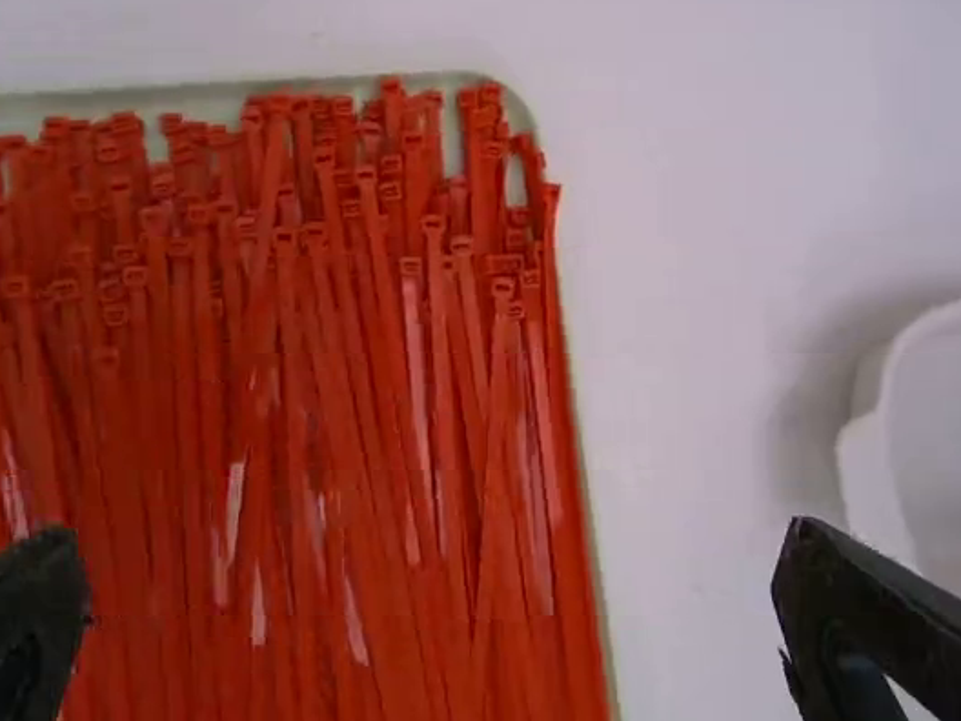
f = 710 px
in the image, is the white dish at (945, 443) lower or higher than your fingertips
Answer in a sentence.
The white dish at (945, 443) is higher in the image.
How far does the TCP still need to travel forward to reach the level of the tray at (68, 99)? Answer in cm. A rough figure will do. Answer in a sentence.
The along-axis distance from the fingertips to the tray at (68, 99) works out to 21 cm.
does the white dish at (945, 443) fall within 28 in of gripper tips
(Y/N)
Y
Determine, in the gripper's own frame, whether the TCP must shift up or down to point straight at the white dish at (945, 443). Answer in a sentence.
For pointing at the white dish at (945, 443), the required vertical shift in the gripper's frame is down.
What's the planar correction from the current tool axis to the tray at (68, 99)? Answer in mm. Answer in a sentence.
To line the gripper up with the tray at (68, 99) in its own frame, it should move 142 mm to the left and 22 mm up.
